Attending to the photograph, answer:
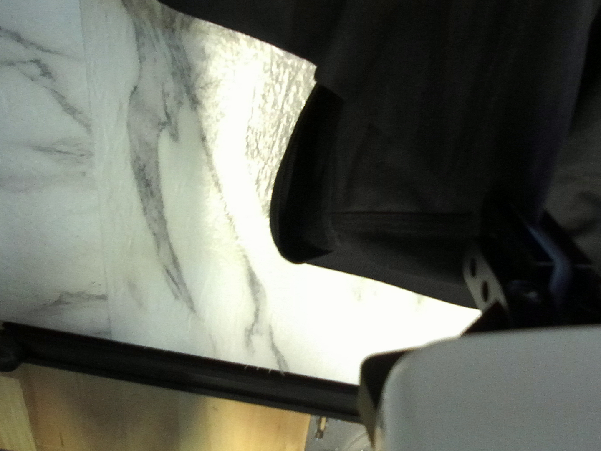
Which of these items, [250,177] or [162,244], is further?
[162,244]

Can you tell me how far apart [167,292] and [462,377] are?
0.264 meters

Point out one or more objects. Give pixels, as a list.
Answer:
- t-shirt [424, 150]

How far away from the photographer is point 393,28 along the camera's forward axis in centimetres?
18.8

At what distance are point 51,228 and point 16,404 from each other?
19.9 cm

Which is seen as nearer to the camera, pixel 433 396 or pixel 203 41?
pixel 433 396

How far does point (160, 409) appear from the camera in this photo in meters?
0.370

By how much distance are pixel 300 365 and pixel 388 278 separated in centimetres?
10.2

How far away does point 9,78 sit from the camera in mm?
254

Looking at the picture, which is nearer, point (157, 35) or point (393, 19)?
point (393, 19)

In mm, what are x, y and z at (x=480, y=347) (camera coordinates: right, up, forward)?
(30, -20, 73)

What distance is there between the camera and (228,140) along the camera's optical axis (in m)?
0.252

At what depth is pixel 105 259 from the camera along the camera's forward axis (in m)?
0.300

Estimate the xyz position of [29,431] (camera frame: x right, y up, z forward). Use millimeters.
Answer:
(-239, -182, 407)

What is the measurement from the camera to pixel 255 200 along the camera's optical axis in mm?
266

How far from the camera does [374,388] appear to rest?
0.090 meters

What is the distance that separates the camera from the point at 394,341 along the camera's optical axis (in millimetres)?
298

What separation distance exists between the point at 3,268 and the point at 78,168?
0.338 feet
